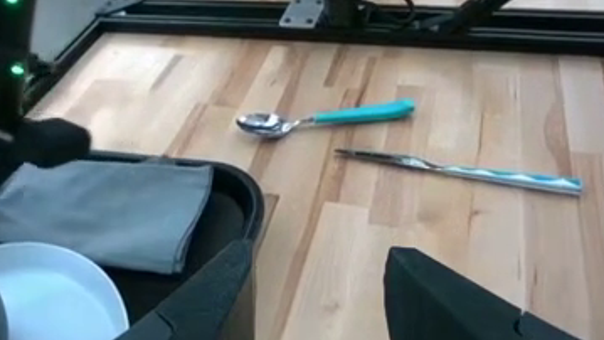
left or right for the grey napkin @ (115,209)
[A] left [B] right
A

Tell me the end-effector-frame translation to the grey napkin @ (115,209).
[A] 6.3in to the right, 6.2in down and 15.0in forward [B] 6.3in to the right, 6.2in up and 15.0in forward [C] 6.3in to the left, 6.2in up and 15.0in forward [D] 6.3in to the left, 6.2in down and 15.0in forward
D

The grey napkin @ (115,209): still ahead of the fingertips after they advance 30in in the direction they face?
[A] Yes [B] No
B

